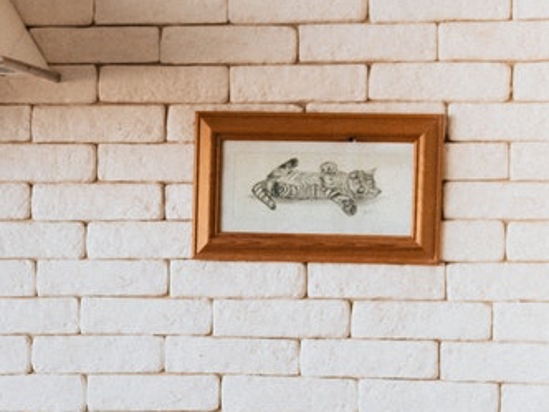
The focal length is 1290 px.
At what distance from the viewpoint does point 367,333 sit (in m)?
2.19

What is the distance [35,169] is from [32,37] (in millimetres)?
221

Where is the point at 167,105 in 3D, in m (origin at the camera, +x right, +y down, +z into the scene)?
(-0.18, -0.17, 2.14)

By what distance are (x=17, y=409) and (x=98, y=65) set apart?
0.60 meters

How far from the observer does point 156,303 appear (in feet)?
7.09

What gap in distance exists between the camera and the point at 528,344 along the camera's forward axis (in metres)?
2.21

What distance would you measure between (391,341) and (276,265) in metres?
0.22

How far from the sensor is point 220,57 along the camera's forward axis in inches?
84.3

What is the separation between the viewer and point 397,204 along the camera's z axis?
2170 mm

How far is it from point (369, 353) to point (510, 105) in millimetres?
459

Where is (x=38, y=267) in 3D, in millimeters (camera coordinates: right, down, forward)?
(-392, 104, 2140)

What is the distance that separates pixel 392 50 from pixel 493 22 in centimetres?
16

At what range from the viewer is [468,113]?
2.17 meters

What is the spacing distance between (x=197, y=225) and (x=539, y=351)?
22.9 inches

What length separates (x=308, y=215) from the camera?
2.16 m

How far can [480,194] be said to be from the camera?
7.16ft

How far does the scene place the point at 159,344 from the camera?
217cm

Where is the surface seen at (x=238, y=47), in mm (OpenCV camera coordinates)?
(-60, -261, 2143)
